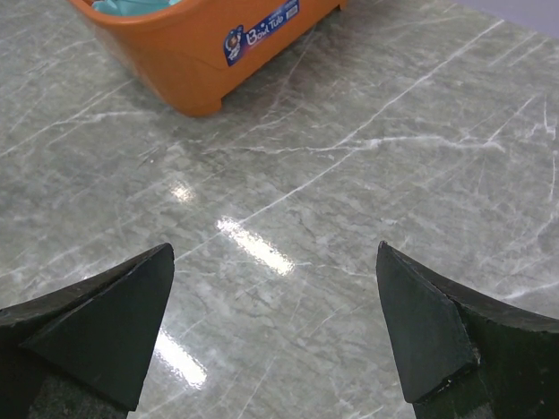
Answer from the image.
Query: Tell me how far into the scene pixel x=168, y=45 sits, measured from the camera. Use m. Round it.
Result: 0.35
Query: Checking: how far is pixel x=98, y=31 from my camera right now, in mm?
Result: 374
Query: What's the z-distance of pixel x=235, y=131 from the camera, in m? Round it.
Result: 0.46
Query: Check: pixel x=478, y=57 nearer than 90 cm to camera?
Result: yep
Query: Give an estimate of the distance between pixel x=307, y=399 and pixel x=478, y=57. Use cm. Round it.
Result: 47
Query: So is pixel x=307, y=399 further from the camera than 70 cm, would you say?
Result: nope
